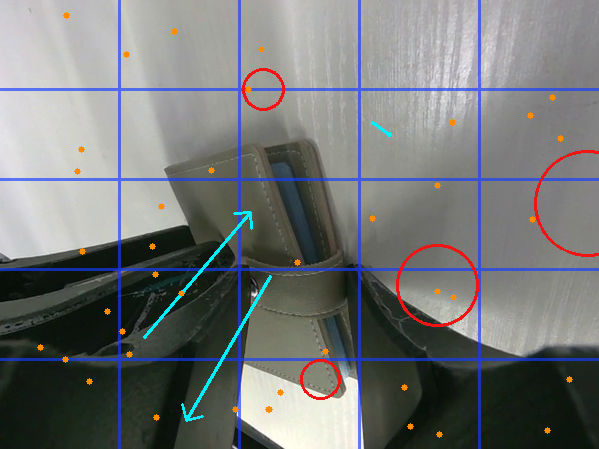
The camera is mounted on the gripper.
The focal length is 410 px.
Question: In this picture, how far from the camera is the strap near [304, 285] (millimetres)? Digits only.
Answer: 140

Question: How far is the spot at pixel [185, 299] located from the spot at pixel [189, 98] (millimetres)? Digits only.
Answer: 83

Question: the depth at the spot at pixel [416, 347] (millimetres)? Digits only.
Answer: 74

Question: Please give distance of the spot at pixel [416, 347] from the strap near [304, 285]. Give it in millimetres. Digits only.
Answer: 69

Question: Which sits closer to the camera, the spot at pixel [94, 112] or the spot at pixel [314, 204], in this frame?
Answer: spot at pixel [314, 204]

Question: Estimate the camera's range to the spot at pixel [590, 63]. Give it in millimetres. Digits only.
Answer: 83

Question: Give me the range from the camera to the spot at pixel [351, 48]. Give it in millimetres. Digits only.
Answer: 115

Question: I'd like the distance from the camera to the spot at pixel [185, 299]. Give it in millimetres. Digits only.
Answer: 159

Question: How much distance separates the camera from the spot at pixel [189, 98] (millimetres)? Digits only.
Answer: 170

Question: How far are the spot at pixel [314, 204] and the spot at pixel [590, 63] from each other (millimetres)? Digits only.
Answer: 86

